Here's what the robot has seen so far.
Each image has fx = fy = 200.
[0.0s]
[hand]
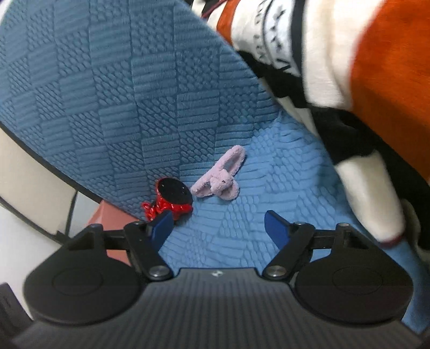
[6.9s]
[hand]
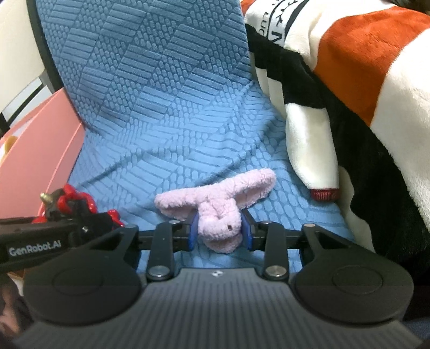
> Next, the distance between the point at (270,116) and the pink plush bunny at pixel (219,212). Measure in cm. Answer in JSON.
{"answer_cm": 18}
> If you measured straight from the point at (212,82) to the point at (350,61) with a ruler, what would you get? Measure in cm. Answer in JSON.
{"answer_cm": 25}
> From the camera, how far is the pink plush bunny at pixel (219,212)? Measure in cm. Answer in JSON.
{"answer_cm": 13}
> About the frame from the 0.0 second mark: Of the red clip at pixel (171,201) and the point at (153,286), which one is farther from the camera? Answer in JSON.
{"answer": "red clip at pixel (171,201)"}
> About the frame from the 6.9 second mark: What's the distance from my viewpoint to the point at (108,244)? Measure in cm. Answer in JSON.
{"answer_cm": 8}
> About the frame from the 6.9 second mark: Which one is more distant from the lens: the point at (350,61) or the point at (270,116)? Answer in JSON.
{"answer": "point at (270,116)"}
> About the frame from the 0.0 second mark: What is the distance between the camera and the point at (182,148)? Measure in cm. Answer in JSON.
{"answer_cm": 30}
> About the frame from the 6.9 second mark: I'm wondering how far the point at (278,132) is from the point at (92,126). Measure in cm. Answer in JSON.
{"answer_cm": 35}
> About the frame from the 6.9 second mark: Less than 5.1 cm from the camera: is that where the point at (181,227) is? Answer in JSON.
{"answer": false}
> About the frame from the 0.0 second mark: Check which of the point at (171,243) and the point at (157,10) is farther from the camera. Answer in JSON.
{"answer": "point at (171,243)"}
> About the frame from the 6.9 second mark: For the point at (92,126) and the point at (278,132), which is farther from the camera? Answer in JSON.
{"answer": "point at (92,126)"}
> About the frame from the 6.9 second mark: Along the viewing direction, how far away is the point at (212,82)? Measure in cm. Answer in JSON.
{"answer_cm": 33}
